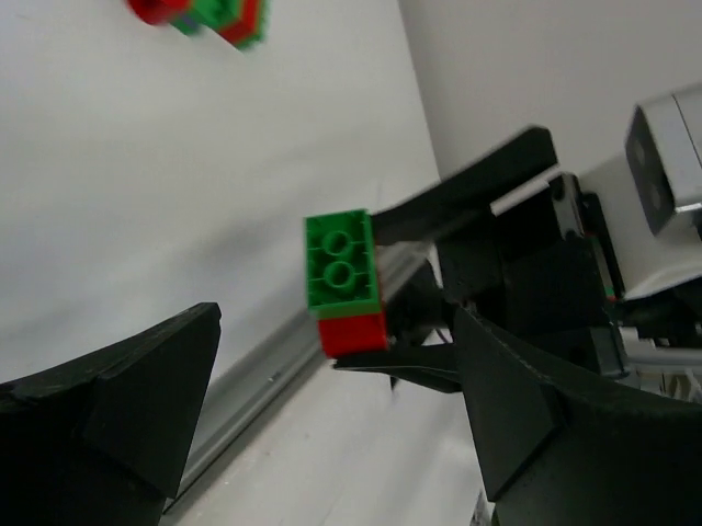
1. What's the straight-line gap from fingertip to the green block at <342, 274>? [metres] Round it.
That's about 0.05 metres.
